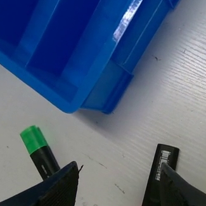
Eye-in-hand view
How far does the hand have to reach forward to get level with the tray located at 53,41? That'd be 17.0 cm.
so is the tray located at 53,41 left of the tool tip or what yes
